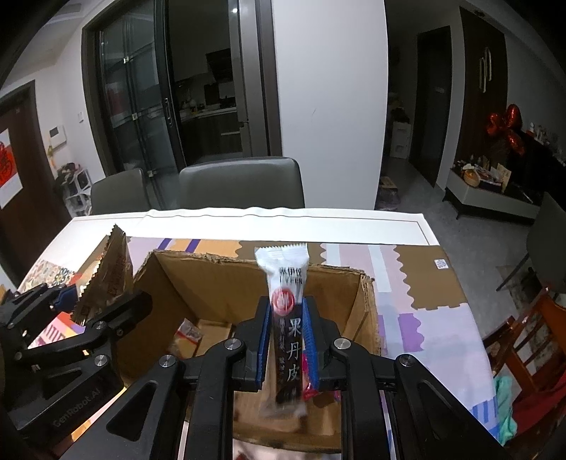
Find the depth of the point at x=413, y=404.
43 millimetres
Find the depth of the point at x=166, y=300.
242 millimetres
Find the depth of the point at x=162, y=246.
471 millimetres
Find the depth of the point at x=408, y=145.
2739 millimetres
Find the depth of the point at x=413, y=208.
1850 millimetres
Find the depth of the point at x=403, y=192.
2087 millimetres
